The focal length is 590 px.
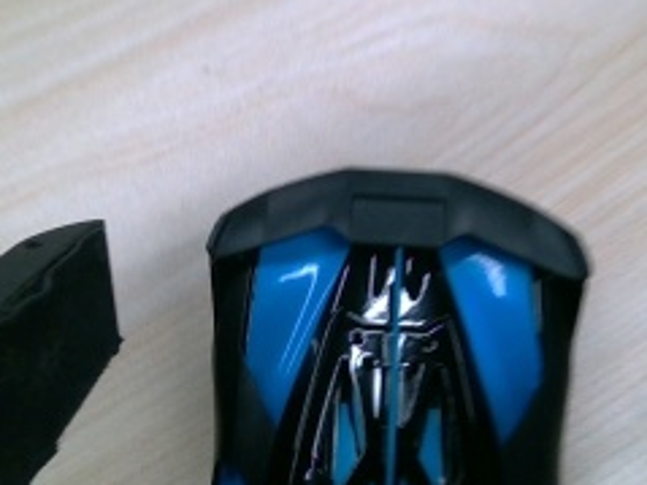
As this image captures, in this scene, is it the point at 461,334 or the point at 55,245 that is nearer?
the point at 55,245

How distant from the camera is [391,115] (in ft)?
0.481

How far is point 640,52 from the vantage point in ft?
0.485

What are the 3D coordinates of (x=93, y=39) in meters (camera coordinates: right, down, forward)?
(-0.061, -0.054, 0.155)

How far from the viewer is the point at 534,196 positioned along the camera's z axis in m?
0.140

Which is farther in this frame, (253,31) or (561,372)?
(253,31)

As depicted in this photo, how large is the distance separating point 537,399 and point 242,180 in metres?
0.083

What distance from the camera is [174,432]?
0.132 metres

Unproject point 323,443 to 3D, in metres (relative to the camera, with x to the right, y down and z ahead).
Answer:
(0.000, 0.034, 0.100)

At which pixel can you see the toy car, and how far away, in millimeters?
(402, 364), 101 millimeters

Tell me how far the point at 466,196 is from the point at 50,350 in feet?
0.232

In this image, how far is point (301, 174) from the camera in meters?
0.144

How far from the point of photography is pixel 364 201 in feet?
0.345

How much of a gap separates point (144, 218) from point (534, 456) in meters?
0.099

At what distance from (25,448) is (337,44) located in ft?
0.388

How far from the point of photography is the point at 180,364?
0.135m

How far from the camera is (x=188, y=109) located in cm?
14.9

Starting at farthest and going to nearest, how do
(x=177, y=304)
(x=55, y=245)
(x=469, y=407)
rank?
(x=177, y=304), (x=469, y=407), (x=55, y=245)
